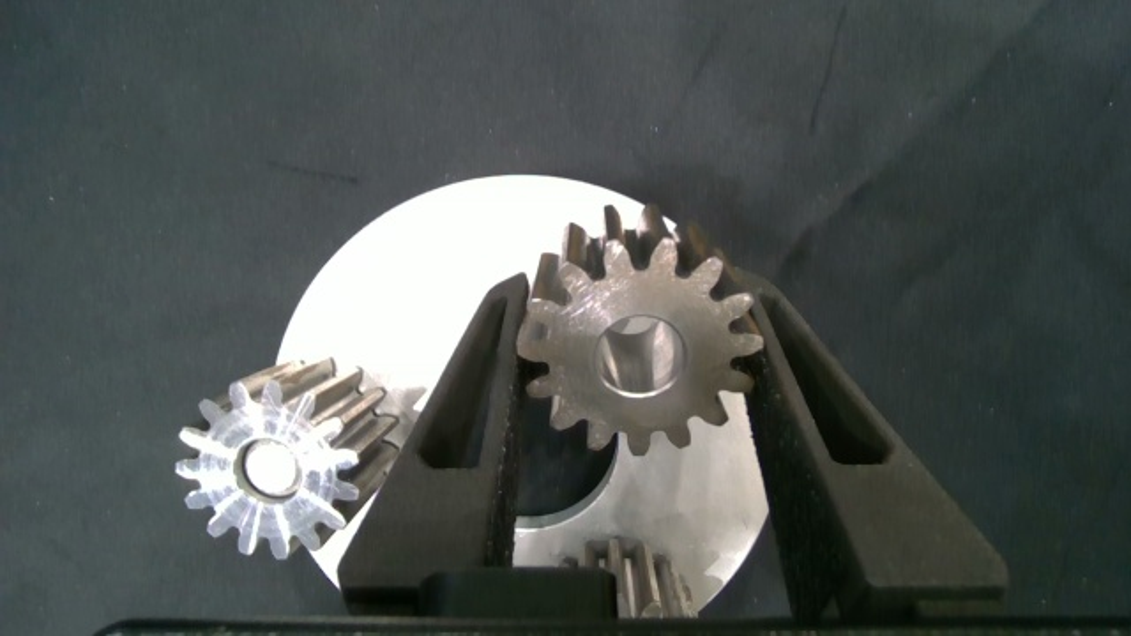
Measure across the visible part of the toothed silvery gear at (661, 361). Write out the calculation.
True size ≈ 4.2 cm
Opposite edges: (543, 259), (726, 418)
Apparent size = sqrt((726 - 543)^2 + (418 - 259)^2) = 242 px
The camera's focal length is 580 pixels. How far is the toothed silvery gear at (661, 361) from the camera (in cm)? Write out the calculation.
Depth = focal length * true size / apparent size = 580 * 4.2 / 242 = 10.1 cm
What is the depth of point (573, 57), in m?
0.146
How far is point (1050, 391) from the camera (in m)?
0.154
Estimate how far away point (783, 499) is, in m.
0.090
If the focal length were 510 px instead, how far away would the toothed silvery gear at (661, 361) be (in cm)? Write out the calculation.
Depth = focal length * true size / apparent size = 510 * 4.2 / 242 = 8.9 cm
